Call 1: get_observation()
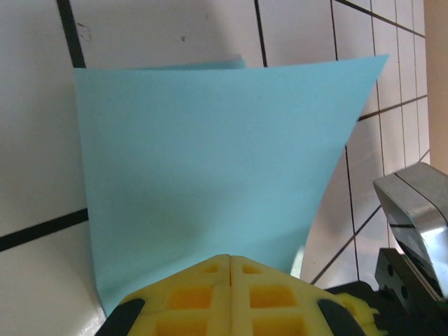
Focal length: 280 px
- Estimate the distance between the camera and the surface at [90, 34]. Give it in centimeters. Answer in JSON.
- {"answer_cm": 8.8}
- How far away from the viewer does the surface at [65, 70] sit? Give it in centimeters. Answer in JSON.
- {"answer_cm": 8.3}
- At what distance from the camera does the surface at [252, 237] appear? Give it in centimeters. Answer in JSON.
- {"answer_cm": 14.0}
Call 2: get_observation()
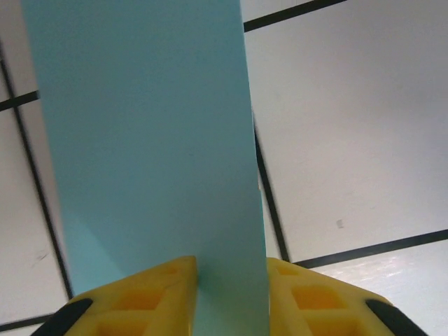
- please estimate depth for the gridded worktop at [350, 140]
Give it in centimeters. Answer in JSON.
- {"answer_cm": 10.9}
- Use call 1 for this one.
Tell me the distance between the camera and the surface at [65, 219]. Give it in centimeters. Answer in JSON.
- {"answer_cm": 8.3}
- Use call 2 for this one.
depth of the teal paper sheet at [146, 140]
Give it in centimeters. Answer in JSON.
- {"answer_cm": 11.5}
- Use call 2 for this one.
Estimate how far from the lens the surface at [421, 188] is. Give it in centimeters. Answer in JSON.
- {"answer_cm": 10.7}
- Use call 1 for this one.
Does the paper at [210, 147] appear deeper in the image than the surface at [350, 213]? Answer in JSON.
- {"answer": false}
